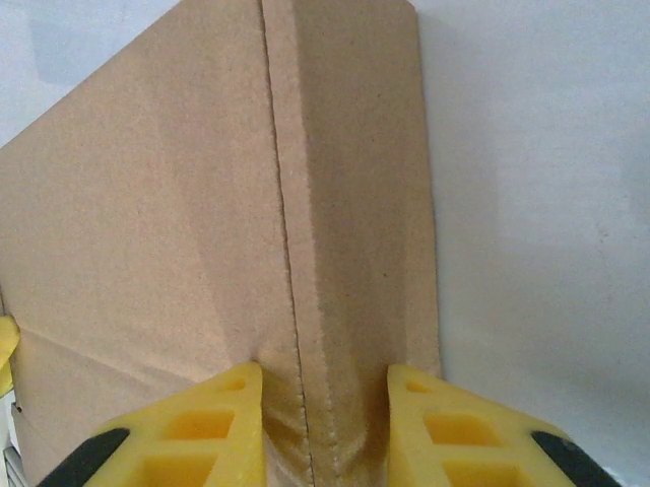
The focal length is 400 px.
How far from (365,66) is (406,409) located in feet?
0.224

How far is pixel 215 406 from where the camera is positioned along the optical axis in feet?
0.233

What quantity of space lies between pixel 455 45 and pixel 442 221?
4.5cm

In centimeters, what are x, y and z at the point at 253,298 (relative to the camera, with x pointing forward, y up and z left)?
(8.6, -1.2, 1.5)

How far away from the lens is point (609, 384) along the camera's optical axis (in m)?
0.089

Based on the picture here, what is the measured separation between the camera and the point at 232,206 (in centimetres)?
8.7

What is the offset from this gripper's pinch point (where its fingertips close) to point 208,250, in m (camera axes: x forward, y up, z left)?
(0.002, 0.032, 0.029)

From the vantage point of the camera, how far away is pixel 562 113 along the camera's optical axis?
0.088 metres

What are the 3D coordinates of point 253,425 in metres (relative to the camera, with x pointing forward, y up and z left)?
(0.065, -0.030, 0.011)

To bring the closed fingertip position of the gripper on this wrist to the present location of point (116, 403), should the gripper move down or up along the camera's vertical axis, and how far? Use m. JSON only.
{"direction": "down", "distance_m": 0.030}

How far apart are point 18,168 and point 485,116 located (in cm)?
20.4

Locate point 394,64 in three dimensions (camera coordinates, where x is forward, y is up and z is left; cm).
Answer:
(9.3, 4.2, -1.7)

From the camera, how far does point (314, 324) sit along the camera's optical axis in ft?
0.245

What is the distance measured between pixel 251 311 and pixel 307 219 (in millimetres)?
27

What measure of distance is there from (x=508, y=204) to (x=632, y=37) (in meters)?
0.040

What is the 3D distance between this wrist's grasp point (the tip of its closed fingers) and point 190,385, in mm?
45

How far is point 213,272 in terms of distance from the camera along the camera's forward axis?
96mm

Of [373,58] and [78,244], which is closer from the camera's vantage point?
[373,58]

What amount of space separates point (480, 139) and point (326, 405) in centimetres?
7.3

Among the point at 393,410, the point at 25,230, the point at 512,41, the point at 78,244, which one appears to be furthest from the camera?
the point at 25,230

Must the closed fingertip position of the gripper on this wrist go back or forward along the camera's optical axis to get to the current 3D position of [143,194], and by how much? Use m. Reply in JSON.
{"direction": "forward", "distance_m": 0.019}

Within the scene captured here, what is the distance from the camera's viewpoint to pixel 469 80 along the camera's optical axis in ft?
0.327

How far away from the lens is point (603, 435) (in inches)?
3.61

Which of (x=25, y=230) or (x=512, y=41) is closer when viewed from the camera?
(x=512, y=41)

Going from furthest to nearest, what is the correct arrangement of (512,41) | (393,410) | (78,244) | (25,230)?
(25,230)
(78,244)
(512,41)
(393,410)

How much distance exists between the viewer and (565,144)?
8.9 cm
